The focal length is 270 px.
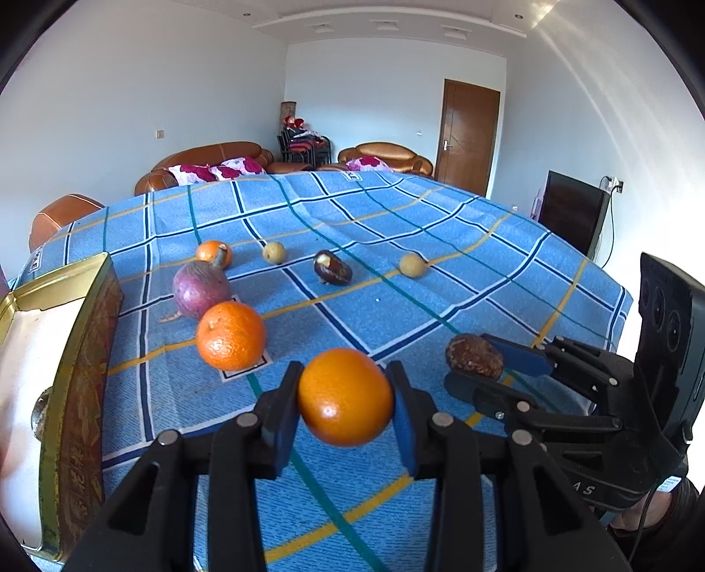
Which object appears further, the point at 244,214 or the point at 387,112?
the point at 387,112

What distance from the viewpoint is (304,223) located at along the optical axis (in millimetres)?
385

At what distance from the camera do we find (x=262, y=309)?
219 millimetres

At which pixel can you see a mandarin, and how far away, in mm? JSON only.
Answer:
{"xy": [230, 335], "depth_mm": 146}

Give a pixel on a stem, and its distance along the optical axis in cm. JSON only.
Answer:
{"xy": [221, 255], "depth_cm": 19.3}

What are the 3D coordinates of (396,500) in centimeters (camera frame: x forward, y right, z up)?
(10.2, 2.5, -9.6)

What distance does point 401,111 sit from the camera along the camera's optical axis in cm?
328.1

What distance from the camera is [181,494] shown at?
47 mm

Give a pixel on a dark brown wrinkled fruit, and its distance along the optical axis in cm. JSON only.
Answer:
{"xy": [474, 357], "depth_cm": 13.8}

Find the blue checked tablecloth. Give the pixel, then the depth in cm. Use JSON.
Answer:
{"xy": [397, 308], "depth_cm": 23.2}

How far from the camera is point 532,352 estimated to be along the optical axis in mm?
141

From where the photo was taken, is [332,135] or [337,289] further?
[332,135]

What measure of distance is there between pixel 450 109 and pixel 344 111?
5.411 feet

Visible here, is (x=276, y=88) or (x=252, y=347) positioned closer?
(x=252, y=347)

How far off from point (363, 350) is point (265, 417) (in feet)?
0.38

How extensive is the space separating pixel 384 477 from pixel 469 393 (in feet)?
0.21

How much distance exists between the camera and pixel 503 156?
3095mm

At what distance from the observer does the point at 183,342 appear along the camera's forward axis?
179 millimetres

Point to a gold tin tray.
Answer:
(75, 352)

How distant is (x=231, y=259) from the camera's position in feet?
0.93

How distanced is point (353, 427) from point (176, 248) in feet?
1.10

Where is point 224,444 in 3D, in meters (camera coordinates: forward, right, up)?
(0.063, -0.034, -0.041)
